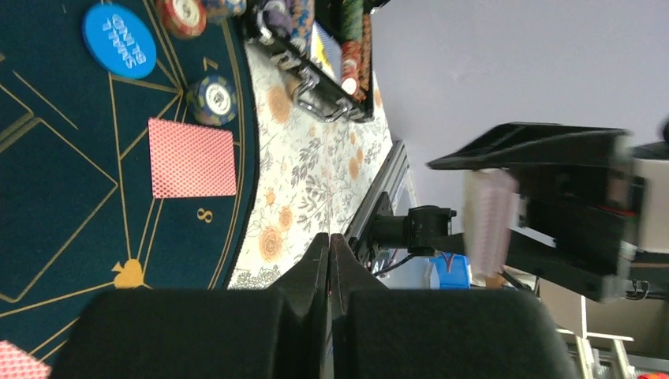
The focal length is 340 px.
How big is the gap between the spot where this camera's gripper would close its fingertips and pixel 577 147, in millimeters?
174

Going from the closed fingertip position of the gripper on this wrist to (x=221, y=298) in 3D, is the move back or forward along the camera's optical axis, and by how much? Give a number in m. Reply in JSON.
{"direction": "back", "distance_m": 0.116}

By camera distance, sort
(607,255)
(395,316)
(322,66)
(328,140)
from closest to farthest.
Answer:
1. (395,316)
2. (607,255)
3. (322,66)
4. (328,140)

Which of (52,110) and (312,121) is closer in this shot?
(52,110)

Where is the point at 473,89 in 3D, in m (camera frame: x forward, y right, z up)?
(0.751, 0.306, 0.230)

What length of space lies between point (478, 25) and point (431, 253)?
0.466m

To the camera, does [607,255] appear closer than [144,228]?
Yes

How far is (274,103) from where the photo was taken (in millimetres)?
415

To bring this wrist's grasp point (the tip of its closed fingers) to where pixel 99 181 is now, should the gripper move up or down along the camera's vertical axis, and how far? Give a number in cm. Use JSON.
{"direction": "up", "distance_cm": 2.6}

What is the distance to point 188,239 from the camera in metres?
0.289

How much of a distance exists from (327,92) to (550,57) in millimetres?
487

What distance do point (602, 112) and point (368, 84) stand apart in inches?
19.59

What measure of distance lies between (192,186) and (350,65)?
35.0cm

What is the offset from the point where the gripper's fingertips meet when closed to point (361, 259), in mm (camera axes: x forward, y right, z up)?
(442, 47, -96)

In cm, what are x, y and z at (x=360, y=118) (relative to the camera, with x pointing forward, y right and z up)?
(57.2, 4.2, 12.5)

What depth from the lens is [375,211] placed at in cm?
66.4

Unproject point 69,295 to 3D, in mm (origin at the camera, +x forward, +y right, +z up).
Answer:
(209, -167, -64)

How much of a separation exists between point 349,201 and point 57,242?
0.425 meters

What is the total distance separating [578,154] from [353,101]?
351 millimetres

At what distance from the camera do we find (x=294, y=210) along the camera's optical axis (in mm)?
439

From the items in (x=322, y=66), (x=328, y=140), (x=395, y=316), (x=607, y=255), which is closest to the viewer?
(x=395, y=316)

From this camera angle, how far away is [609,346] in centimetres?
347.7

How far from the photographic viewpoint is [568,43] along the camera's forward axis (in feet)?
2.101

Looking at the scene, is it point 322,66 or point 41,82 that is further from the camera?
point 322,66

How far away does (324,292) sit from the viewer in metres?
0.083

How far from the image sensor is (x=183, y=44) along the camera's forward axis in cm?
29.6

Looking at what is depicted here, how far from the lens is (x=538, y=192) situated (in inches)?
10.57
